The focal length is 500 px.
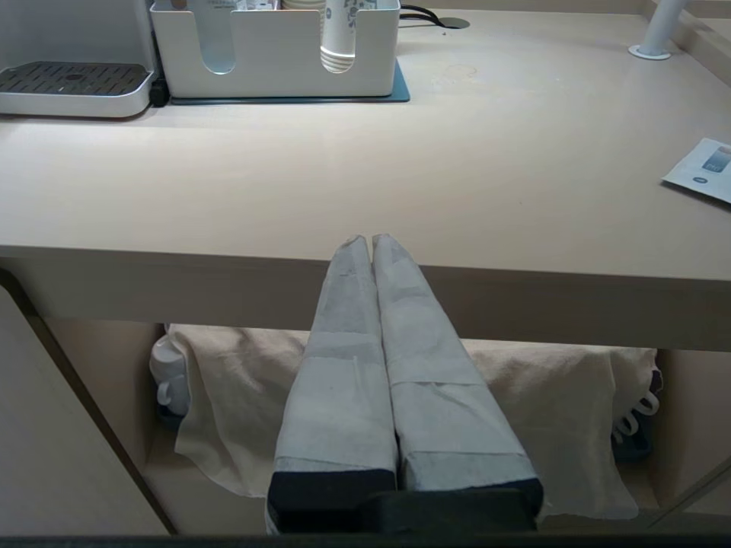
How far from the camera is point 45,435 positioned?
634 mm

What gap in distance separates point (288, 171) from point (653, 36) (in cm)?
61.0

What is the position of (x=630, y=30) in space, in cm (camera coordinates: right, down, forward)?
(43.2, -40.0, 85.2)

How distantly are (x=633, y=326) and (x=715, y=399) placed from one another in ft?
1.098

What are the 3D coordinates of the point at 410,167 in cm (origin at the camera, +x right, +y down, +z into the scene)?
(4.4, -10.9, 51.7)

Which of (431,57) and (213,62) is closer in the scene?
(213,62)

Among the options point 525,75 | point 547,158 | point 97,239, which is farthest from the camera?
point 525,75

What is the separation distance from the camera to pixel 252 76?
0.589 metres

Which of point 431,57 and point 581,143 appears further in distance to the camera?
point 431,57

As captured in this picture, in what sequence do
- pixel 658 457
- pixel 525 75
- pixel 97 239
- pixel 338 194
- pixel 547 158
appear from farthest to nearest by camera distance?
pixel 658 457, pixel 525 75, pixel 547 158, pixel 338 194, pixel 97 239

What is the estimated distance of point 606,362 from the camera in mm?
716

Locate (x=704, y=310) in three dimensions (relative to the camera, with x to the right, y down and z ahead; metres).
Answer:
(0.290, 0.031, 0.447)

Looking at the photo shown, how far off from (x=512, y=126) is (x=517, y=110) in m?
0.044

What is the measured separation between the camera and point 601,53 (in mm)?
775

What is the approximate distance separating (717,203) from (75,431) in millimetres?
779

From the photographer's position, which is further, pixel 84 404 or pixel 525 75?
pixel 525 75

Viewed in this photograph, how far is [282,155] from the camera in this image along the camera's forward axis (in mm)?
523

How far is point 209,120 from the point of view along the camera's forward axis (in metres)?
0.572

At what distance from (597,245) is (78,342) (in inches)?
21.60

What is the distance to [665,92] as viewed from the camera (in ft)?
2.231

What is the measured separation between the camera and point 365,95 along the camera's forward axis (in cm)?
62.4

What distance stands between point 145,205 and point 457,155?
32.2 cm

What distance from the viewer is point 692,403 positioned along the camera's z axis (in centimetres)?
73.0
